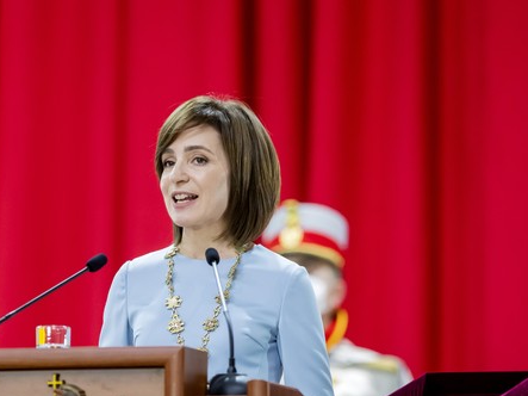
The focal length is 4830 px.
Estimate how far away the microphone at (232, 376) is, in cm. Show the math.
Edges: (214, 248), (217, 395)
Physical size across the line of sight: about 30.7 cm
Apparent size = sqrt((217 - 214)^2 + (395 - 248)^2) = 147 px
Depth = focal length * physical size / apparent size = 4830 * 30.7 / 147 = 1008.7 cm
